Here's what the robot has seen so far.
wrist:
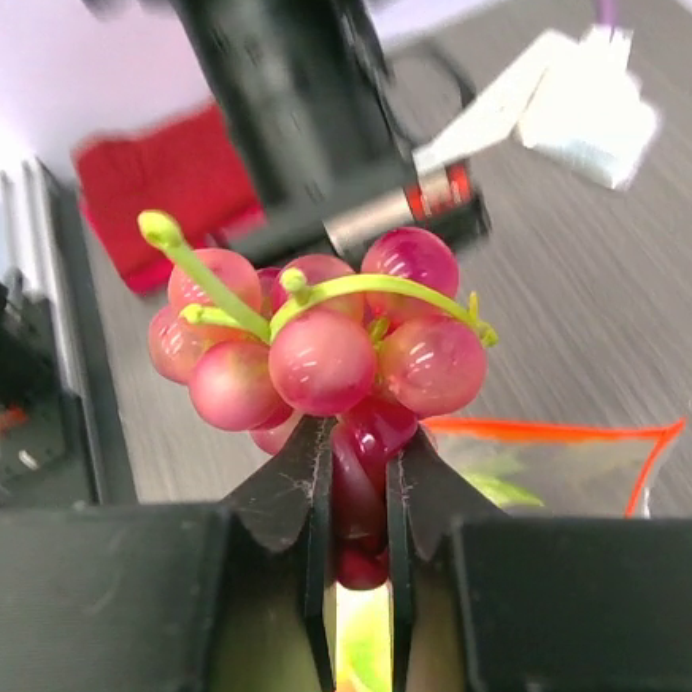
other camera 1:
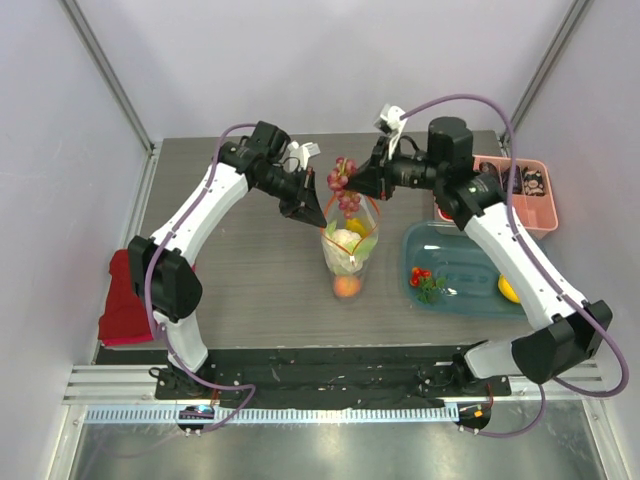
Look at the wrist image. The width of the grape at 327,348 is 1.9 centimetres.
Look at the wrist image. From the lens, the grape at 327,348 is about 10.9 centimetres away.
